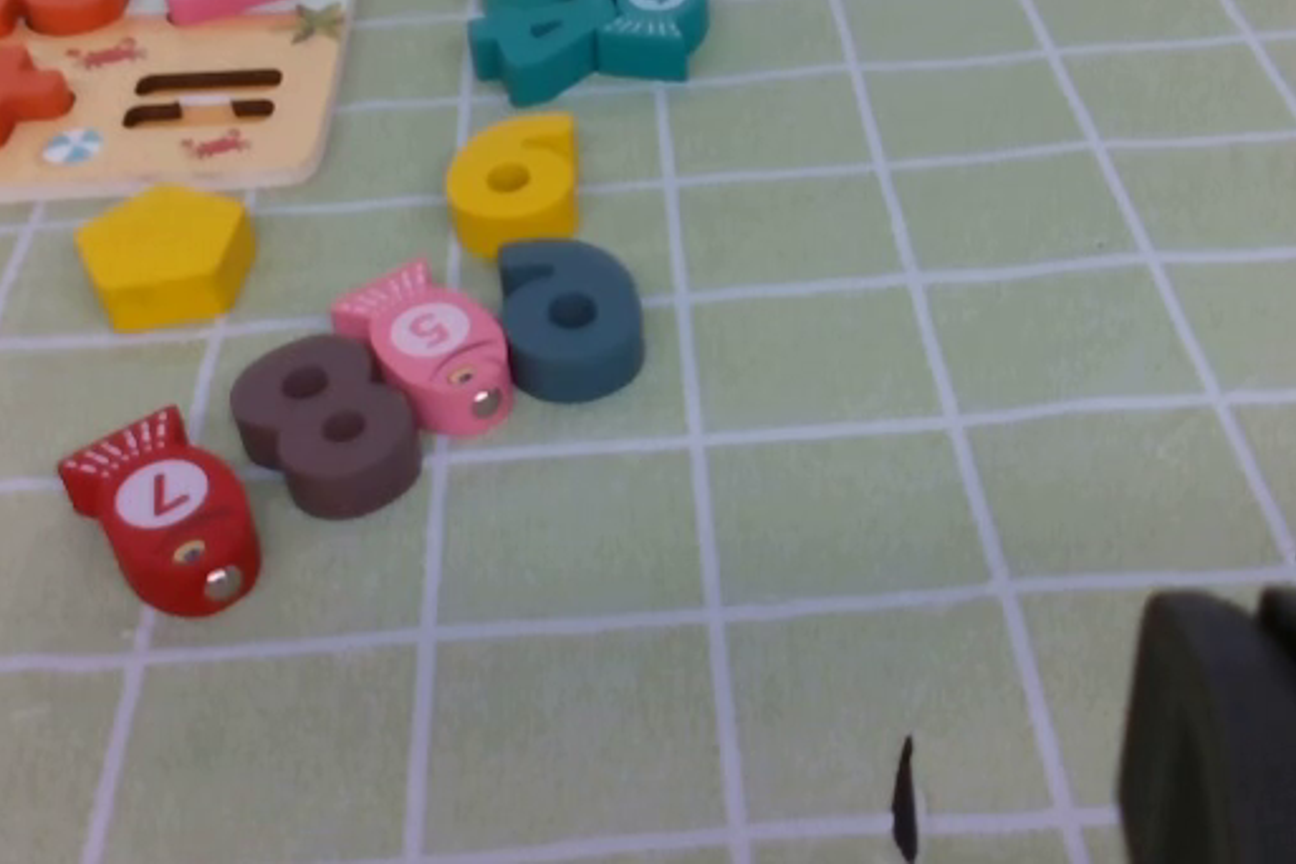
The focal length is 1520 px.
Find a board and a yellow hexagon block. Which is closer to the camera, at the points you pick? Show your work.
Board: pixel (210, 104), depth ≈ 39.1 cm
Yellow hexagon block: pixel (170, 256), depth ≈ 33.1 cm
Comparison: 33.1 < 39.1
Closer: yellow hexagon block
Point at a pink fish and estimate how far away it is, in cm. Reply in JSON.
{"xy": [433, 339], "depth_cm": 31.0}
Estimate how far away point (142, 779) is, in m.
0.251
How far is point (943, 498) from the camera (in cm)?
29.1
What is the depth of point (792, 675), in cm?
26.2
